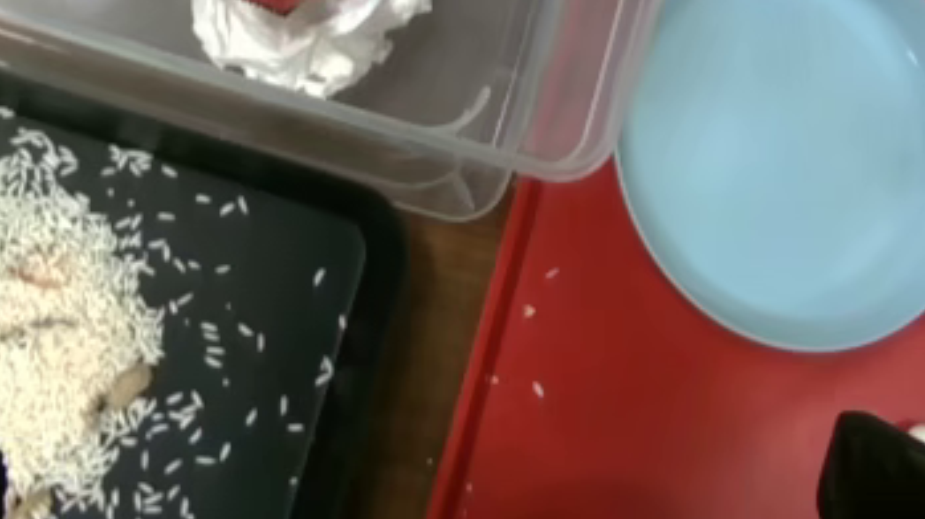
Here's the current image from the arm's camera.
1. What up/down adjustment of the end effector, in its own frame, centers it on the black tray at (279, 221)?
10.4 centimeters down.
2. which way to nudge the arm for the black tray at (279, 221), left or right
Left.
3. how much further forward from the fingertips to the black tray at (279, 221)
22.6 centimeters.
